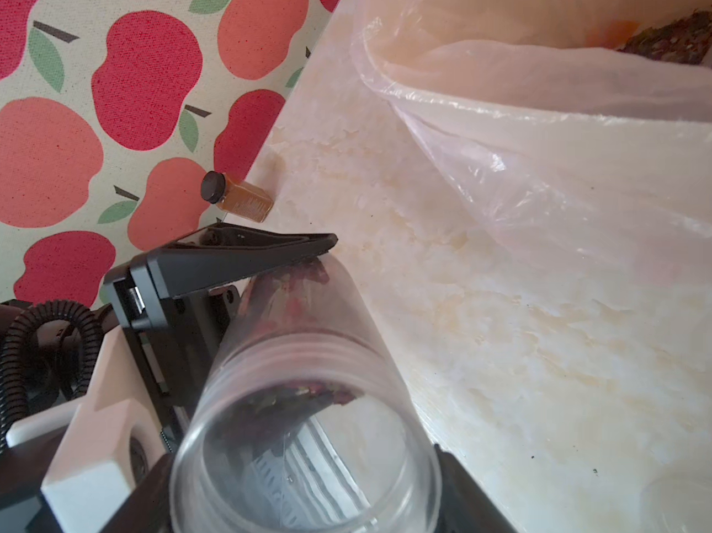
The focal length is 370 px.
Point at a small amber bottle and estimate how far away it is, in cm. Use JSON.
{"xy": [240, 198], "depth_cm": 55.5}
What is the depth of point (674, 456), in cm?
27.1
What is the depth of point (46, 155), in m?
0.523
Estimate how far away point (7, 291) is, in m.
0.600
